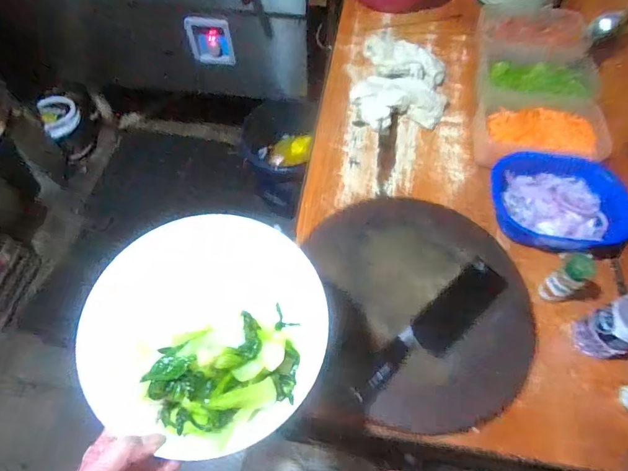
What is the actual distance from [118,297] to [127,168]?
165.9cm

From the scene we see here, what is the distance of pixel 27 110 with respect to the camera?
4.975ft

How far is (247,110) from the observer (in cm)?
162.0

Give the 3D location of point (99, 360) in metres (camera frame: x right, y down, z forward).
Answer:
(-0.214, 0.125, 0.398)

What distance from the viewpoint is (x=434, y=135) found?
83.0 centimetres

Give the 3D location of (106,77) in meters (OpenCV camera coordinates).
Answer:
(-0.873, -0.666, 1.677)

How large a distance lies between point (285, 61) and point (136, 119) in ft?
2.837

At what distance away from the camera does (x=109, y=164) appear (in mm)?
1894

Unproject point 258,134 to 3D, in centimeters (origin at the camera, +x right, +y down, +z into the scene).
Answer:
(-22.1, -39.9, 158.1)

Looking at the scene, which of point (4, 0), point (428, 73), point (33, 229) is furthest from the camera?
point (33, 229)

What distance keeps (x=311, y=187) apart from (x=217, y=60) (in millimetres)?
834

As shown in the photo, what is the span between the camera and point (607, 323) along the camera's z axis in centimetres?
54.6

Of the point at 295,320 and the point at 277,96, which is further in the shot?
the point at 277,96

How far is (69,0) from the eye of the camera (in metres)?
1.451

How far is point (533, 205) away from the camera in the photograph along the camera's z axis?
2.363ft

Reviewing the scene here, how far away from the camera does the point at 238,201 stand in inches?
66.94

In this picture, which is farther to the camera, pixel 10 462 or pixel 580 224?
pixel 10 462

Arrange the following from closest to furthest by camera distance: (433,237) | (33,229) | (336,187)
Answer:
(433,237), (336,187), (33,229)

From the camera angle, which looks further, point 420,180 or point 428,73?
point 428,73

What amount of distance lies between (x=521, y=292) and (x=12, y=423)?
1616mm

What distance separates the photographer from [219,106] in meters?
1.727

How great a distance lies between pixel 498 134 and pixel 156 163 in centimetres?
157.1

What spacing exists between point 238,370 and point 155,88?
1659 millimetres
